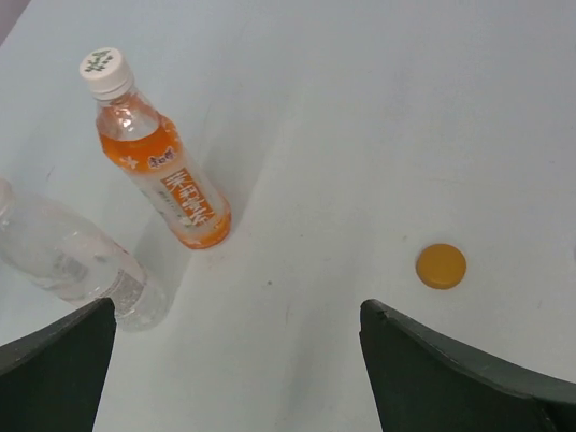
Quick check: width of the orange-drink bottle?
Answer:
0.049 metres.
